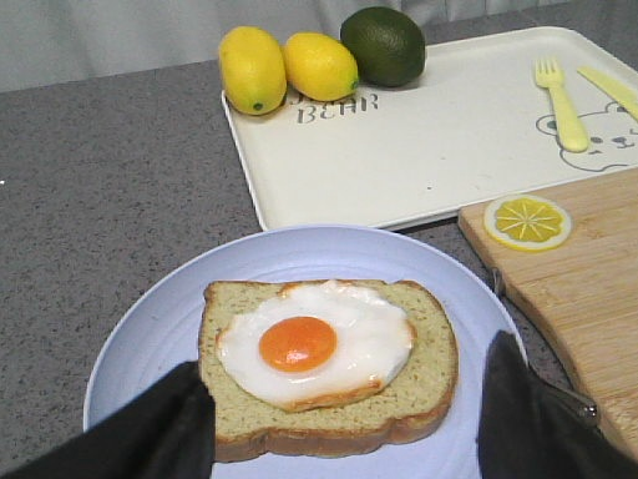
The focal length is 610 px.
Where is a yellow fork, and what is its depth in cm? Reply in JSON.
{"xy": [550, 77], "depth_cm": 58.6}
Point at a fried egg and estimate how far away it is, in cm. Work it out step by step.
Position in the image: (323, 343)
Opposite edges: (219, 358), (414, 329)
Size in the image = √((414 - 219)² + (358 - 329)²) = 197 px
Physical size ≈ 10.4 cm
Distance from the camera = focal length × physical size / size in the image = 610 × 10.4 / 197 = 32.2 cm
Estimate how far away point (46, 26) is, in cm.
60.9
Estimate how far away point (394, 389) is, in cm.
31.1
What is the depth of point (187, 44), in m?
0.661
